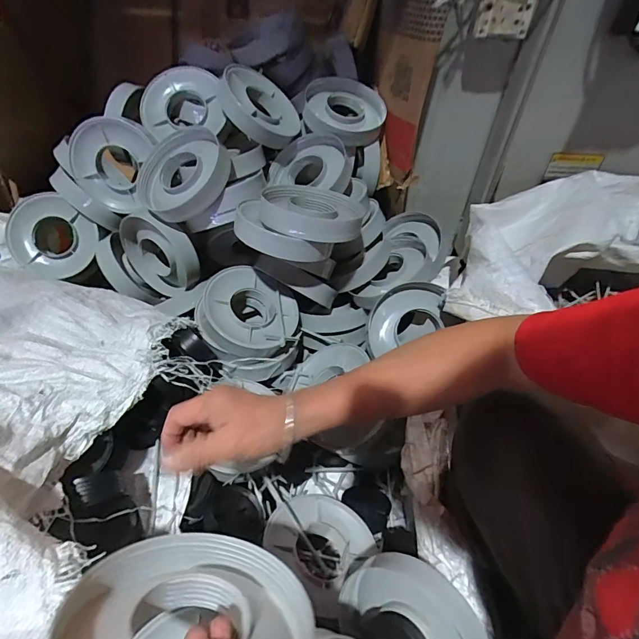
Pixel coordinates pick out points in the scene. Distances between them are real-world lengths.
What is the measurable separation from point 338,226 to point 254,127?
28.2 cm

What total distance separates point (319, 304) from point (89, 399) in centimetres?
37.4

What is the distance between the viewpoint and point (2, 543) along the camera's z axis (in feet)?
0.96

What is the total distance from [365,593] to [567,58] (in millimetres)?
853

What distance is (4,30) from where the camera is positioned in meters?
0.69

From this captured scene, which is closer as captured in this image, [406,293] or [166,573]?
[166,573]

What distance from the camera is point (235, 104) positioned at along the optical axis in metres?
0.69

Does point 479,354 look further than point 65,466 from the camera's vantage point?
No

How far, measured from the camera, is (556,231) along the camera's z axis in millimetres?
619

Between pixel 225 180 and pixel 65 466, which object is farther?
pixel 225 180

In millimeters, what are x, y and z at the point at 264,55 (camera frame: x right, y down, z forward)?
(-119, -568, 869)

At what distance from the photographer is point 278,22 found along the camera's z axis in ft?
2.51

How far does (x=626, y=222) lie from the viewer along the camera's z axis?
73.1 centimetres

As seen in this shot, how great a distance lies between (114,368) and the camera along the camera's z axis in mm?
482

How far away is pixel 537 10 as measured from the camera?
619 mm

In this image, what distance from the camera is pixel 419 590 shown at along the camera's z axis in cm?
39.4

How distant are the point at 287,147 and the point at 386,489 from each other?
621 millimetres

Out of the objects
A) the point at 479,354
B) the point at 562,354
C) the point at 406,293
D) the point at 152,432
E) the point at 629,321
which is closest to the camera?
the point at 629,321

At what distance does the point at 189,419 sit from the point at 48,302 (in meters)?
0.34

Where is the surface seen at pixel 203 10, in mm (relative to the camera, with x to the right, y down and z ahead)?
(-292, -777, 1016)

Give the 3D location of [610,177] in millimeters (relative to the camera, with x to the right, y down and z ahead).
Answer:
(511, -249, 710)

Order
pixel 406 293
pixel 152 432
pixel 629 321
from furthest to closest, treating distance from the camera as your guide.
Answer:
pixel 406 293
pixel 152 432
pixel 629 321

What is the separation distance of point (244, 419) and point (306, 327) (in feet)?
1.28
